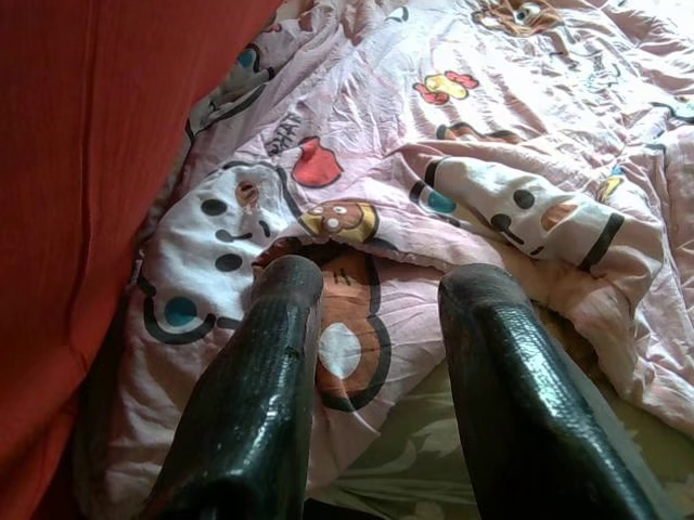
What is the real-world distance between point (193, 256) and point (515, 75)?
59.0cm

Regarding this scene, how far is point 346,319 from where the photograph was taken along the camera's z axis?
1.161ft

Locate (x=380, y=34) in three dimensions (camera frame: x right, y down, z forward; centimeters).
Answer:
(5.0, -34.8, 66.6)

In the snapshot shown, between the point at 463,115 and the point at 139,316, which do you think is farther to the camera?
the point at 463,115

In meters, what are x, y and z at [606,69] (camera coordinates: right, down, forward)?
(0.445, -0.327, 0.737)

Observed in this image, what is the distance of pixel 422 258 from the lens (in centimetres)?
38.7

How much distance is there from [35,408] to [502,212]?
1.261ft

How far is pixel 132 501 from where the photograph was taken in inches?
13.73

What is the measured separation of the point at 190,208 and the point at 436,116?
0.358 metres

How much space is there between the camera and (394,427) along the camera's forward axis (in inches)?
14.43

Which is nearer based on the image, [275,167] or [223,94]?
[275,167]

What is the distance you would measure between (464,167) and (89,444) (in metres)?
0.422

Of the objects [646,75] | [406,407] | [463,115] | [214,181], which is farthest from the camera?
[646,75]

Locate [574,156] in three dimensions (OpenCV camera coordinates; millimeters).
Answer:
(276, -126, 526)

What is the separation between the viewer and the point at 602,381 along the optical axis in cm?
37.0

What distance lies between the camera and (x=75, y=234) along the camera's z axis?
201 millimetres

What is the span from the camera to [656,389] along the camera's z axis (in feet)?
1.189

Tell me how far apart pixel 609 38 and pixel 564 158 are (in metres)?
0.482

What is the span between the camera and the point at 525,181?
0.414 metres

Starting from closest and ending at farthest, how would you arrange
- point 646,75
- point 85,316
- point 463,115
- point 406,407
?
point 85,316, point 406,407, point 463,115, point 646,75

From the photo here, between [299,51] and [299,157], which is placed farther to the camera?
[299,51]

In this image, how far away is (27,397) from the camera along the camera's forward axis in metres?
0.230

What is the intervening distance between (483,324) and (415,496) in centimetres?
42.1
